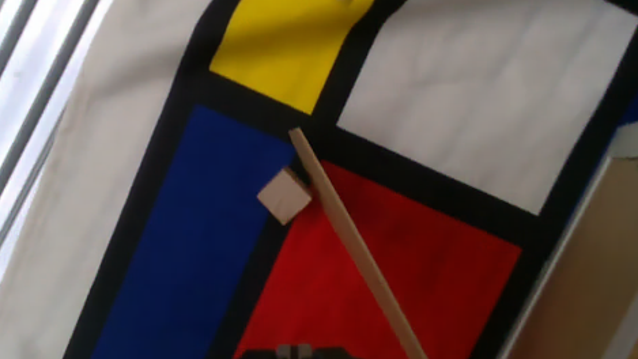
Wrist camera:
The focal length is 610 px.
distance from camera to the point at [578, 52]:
17.6 inches
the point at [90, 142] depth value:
18.1 inches
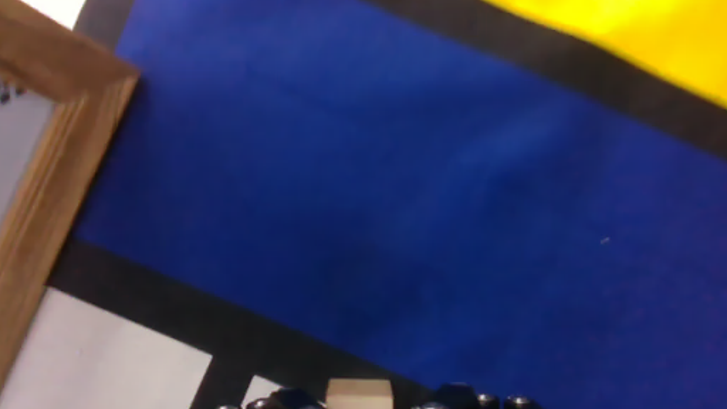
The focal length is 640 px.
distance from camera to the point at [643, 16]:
11.9 inches
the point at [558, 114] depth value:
11.8 inches
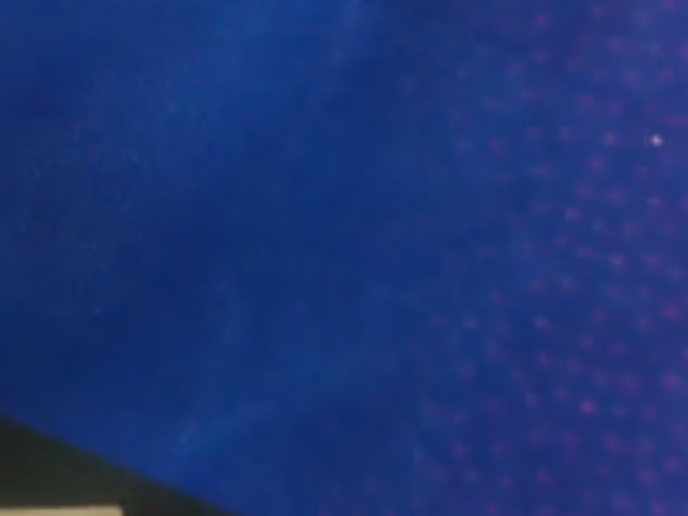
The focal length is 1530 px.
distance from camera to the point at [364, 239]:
11.9 inches
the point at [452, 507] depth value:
12.0 inches
